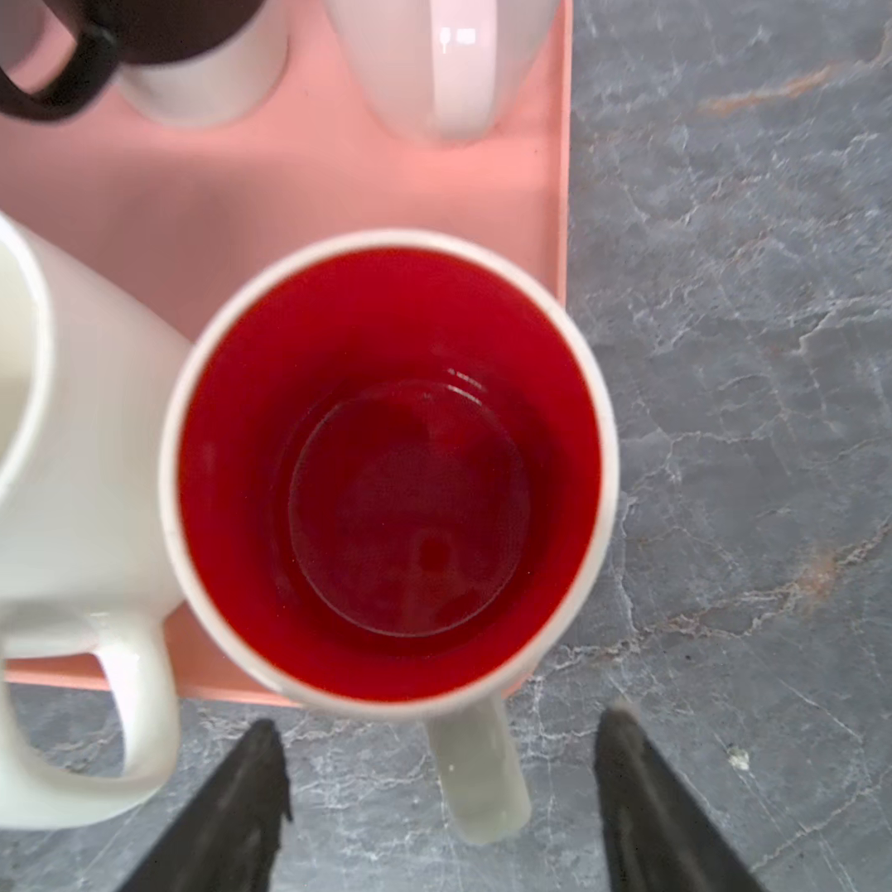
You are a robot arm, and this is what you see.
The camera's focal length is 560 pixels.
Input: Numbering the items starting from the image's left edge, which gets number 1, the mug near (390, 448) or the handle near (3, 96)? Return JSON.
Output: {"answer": "the handle"}
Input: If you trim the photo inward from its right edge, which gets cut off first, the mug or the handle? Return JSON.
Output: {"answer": "the mug"}
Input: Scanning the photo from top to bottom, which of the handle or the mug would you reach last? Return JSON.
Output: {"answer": "the mug"}
